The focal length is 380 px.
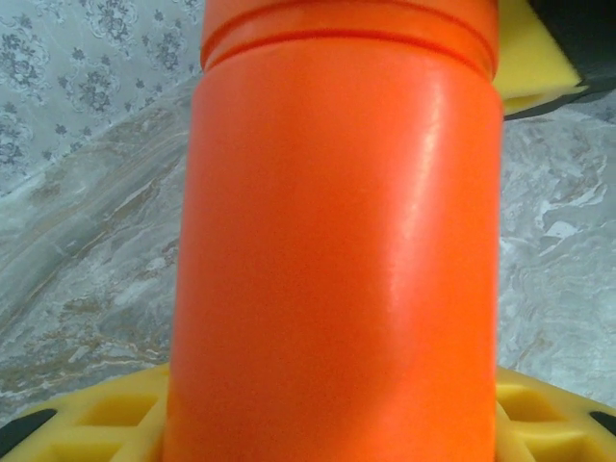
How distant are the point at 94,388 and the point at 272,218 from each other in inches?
2.02

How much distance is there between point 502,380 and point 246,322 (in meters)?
0.051

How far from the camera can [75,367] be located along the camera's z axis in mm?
291

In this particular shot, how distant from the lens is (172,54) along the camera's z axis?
20.29 inches

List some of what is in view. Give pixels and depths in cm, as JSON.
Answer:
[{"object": "orange bottle", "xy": [337, 241], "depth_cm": 4.8}]

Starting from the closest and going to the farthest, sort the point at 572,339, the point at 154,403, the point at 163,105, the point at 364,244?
the point at 364,244 → the point at 154,403 → the point at 572,339 → the point at 163,105

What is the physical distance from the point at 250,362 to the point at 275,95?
3.5 centimetres

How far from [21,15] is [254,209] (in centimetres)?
45.6

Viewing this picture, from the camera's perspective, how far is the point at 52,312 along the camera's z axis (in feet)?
1.039

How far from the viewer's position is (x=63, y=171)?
414 mm

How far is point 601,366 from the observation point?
0.303 m

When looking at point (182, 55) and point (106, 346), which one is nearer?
point (106, 346)

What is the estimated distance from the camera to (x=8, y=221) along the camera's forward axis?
14.64 inches

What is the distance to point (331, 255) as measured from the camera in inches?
1.88

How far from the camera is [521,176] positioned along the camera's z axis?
43.2 centimetres

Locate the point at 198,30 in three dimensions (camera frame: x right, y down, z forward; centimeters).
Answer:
(-16.2, -28.6, 53.3)

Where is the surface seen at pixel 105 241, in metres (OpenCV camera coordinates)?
(-0.200, 0.009, 0.362)

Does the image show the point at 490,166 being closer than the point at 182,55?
Yes
